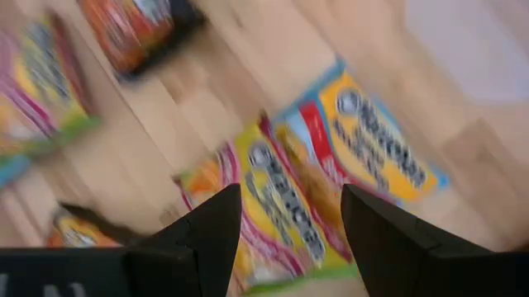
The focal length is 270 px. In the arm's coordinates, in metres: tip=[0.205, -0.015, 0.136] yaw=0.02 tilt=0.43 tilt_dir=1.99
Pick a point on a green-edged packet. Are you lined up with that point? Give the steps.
Green-edged packet: pixel (281, 207)
Where the gripper would land: (305, 179)
Offset right in the image ≈ -0.017 m
Offset up in the image ≈ -0.020 m
Image right, in the arm's axes = (cos(yaw), sin(yaw)) = (cos(0.02), sin(0.02)) = (1.000, 0.020)
Image up, in the arm's axes = (-sin(yaw), cos(yaw)) = (-0.020, 1.000)
Move = offset right × image right + offset up × image up = -0.017 × (1.000, 0.020) + (-0.020) × (-0.020, 1.000) = (-0.017, -0.020) m
Target = tip + move = (0.205, -0.015) + (-0.017, -0.020) = (0.188, -0.035) m
Distance to move = √((-0.017)² + (-0.020)²) = 0.026 m
Lined up (within 0.02 m)? 0.026 ≥ 0.02, so no
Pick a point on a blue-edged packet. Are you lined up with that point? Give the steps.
Blue-edged packet: pixel (380, 149)
Where the gripper would land: (305, 179)
Offset right in the image ≈ 0.059 m
Offset up in the image ≈ 0.024 m
Image right, in the arm's axes = (cos(yaw), sin(yaw)) = (cos(0.02), sin(0.02)) = (1.000, 0.020)
Image up, in the arm's axes = (-sin(yaw), cos(yaw)) = (-0.020, 1.000)
Move = offset right × image right + offset up × image up = 0.059 × (1.000, 0.020) + 0.024 × (-0.020, 1.000) = (0.059, 0.025) m
Target = tip + move = (0.205, -0.015) + (0.059, 0.025) = (0.264, 0.010) m
Distance to move = √(0.059² + 0.025²) = 0.064 m
Lined up (within 0.02 m)? 0.064 ≥ 0.02, so no
